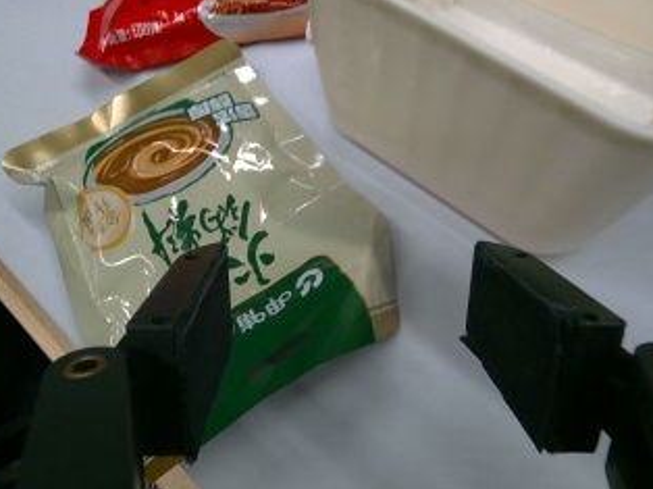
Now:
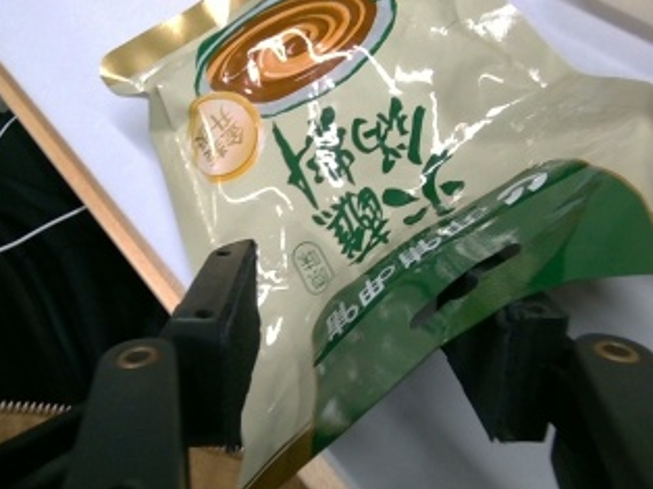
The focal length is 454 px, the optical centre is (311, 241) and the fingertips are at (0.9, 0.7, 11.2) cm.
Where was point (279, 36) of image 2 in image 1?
[149, 147]
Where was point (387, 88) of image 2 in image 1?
[226, 188]
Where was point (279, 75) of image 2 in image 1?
[148, 176]
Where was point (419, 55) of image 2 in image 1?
[247, 167]
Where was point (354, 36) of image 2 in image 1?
[203, 151]
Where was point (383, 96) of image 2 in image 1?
[222, 194]
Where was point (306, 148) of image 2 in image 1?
[166, 228]
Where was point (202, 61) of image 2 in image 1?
[90, 162]
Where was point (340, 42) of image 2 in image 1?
[193, 155]
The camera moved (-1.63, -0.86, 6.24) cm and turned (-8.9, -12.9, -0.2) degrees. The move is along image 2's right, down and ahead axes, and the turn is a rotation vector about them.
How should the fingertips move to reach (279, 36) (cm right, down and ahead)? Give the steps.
Match in image 1: (149, 147)
Lens distortion: small
With the camera's turn undone = (149, 147) rotated by (8.9, 12.9, 0.2) degrees = (253, 77)
Parallax in y = 77 - 36 = 41 px
Pixels from centre = 77 - 241 = -164 px
Depth = (focal length * move down - pixels from centre * move ahead) / parallax = (454 * (-0.86) - (-164) * 6.24) / 41 = (-390.44 - (-1023.36)) / 41 = 632.92 / 41 = 15.4 cm
Right of the camera = (x - centre x) * depth / focal length = (279 - 311) * 15.4 / 454 = -1.1 cm
Down from the camera = (y - centre y) * depth / focal length = (36 - 241) * 15.4 / 454 = -7.0 cm
From the fingertips = (right, down, depth) - fingertips = (-1.1, -7.0, 15.4) - (0.9, 0.7, 11.2) = (-2.0, -7.7, 4.2) cm
Between the fingers? no
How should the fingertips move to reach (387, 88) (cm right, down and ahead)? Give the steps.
Match in image 1: (226, 188)
Lens distortion: small
With the camera's turn undone = (226, 188) rotated by (8.9, 12.9, 0.2) degrees = (329, 116)
Parallax in x = 329 - 387 = -58 px
Pixels from centre = 329 - 311 = 18 px
Depth = (focal length * move right - pixels from centre * move ahead) / parallax = (454 * (-1.63) - 18 * 6.24) / (-58) = (-740.02 - 112.32) / (-58) = -852.34 / (-58) = 14.7 cm
Right of the camera = (x - centre x) * depth / focal length = (387 - 311) * 14.7 / 454 = 2.5 cm
Down from the camera = (y - centre y) * depth / focal length = (88 - 241) * 14.7 / 454 = -5.0 cm
From the fingertips = (right, down, depth) - fingertips = (2.5, -5.0, 14.7) - (0.9, 0.7, 11.2) = (1.6, -5.7, 3.5) cm
Between the fingers? no
